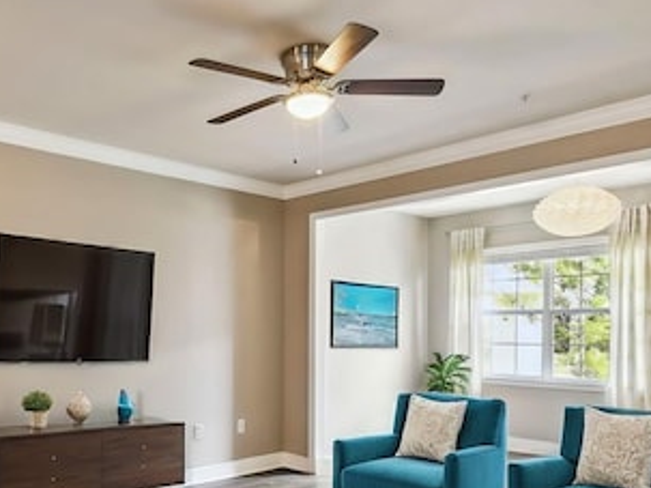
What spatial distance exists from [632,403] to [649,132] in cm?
327

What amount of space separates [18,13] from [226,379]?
374cm

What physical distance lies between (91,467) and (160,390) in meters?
1.15

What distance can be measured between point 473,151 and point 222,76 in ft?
7.28

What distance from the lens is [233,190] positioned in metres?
6.30

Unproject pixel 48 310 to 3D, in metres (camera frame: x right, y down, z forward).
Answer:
(-2.01, 0.47, 4.70)

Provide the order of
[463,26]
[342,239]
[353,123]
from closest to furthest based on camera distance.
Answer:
[463,26] → [353,123] → [342,239]

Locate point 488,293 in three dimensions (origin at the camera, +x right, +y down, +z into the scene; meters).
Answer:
(1.85, 0.61, 8.30)

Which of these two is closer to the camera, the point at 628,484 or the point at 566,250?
the point at 628,484

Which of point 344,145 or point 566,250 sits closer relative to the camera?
point 344,145

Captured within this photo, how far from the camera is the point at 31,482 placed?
403 centimetres

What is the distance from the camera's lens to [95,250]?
503 cm

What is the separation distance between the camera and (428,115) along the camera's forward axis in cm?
476

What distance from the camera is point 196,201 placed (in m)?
5.98

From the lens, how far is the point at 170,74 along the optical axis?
389 centimetres

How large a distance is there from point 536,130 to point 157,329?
10.5 feet

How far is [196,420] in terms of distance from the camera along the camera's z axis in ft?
18.8

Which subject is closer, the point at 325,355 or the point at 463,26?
the point at 463,26

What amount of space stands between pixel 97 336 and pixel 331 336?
8.82ft

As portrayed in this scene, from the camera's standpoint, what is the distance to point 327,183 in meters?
6.44

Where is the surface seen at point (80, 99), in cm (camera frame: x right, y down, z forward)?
(-154, -90, 422)

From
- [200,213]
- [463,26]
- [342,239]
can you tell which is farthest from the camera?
[342,239]

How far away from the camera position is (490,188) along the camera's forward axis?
5371 mm
